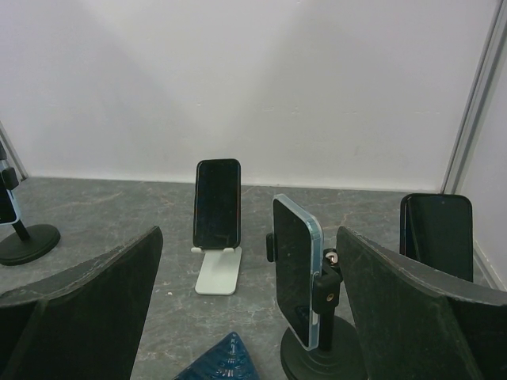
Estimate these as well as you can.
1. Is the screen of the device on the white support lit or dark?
Dark
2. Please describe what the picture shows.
The picture shows several phones, some of them held on stands, on a grey surface before a white wall, with a dark blue item and two dark gripper fingers in the foreground.
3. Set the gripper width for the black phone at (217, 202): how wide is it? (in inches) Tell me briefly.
Probably around 3.0 inches.
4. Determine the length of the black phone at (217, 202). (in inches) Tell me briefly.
Somewhere around 5.8 inches.
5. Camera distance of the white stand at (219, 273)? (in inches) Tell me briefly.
The depth is 20.7 inches.
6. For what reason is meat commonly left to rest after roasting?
Resting helps the meat to retain its juices when it is carved.
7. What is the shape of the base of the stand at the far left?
Round and flat
